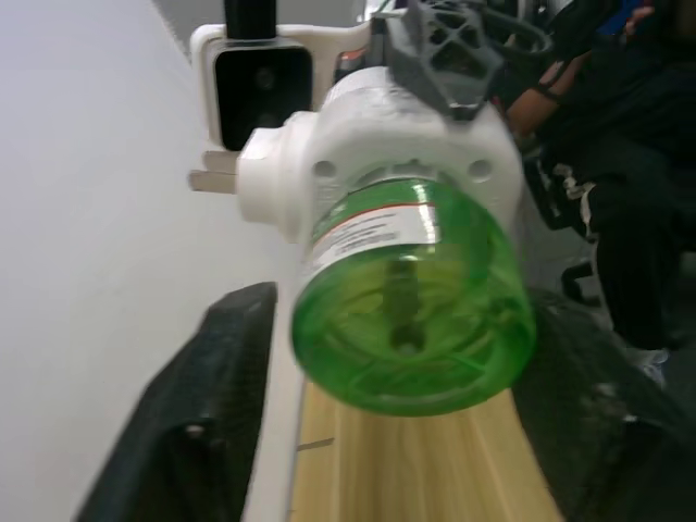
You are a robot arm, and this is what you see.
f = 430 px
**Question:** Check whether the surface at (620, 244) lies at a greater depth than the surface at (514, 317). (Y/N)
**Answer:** Y

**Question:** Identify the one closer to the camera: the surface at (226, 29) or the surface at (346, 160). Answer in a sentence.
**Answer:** Weighing the surface at (226, 29) against the surface at (346, 160) for camera distance, the nearer is the surface at (346, 160).

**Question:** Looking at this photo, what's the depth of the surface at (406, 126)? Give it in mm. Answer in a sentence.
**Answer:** Seen from the camera, the surface at (406, 126) lies at a depth of 92 mm.

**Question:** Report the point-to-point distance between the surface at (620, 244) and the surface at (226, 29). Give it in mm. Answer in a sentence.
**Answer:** As the crow flies, the surface at (620, 244) to the surface at (226, 29) is 951 mm.

